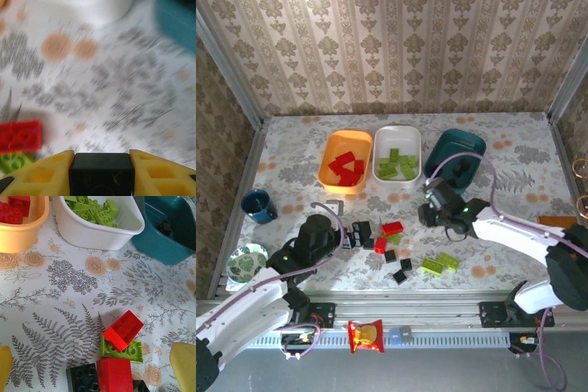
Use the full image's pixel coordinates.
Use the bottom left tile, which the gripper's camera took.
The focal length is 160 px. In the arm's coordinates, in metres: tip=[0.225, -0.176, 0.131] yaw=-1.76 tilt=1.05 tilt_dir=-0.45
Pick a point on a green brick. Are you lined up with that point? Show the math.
Green brick: at (130, 351)
Where the gripper would land if lowered vertically: (50, 370)
Gap right in the image ≈ 0.112 m
Gap up in the image ≈ 0.028 m
Image right, in the arm's axes = (cos(yaw), sin(yaw)) = (cos(-1.76), sin(-1.76)) = (-0.188, -0.982)
Image up, in the arm's axes = (-sin(yaw), cos(yaw)) = (0.982, -0.188)
Move = gap right × image right + gap up × image up = 0.112 × (-0.188, -0.982) + 0.028 × (0.982, -0.188) = (0.006, -0.115) m
Target = tip + move = (0.225, -0.176) + (0.006, -0.115) = (0.231, -0.291) m
Distance to move = √(0.006² + (-0.115)²) = 0.115 m
Lined up (within 0.02 m)? 0.115 ≥ 0.02, so no
